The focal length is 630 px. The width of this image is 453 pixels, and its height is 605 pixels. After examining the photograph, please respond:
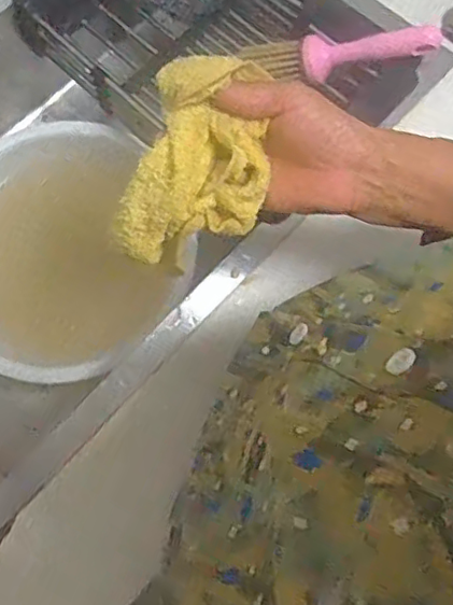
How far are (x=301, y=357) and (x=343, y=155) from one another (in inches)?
5.17

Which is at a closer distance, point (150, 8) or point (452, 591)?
point (452, 591)

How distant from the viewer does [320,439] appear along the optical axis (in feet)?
0.84

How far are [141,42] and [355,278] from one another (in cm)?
48.6

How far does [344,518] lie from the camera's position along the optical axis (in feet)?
0.74

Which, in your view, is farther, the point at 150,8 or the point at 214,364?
the point at 150,8

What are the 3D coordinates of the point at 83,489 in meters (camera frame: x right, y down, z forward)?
(-0.113, 0.139, 0.512)

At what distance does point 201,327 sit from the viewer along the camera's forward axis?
1.795 feet

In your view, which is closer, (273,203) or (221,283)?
(273,203)

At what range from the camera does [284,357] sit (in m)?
0.34

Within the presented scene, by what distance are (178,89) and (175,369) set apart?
0.25m

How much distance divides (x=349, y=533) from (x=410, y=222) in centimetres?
23.2

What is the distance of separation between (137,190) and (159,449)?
0.22 metres

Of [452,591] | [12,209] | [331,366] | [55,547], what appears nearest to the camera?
[452,591]

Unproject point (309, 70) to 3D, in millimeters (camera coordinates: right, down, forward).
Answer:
(86, -243, 638)

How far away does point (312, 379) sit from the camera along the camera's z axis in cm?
29.0

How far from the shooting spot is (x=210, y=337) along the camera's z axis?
0.55 meters

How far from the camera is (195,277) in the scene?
621 mm

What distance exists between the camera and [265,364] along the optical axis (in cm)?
35.7

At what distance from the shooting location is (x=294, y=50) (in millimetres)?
649

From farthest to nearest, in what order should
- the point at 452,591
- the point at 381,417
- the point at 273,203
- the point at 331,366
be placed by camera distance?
1. the point at 273,203
2. the point at 331,366
3. the point at 381,417
4. the point at 452,591

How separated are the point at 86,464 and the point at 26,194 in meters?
0.30

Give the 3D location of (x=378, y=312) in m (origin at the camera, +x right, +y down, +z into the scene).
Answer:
(0.071, 0.002, 0.317)
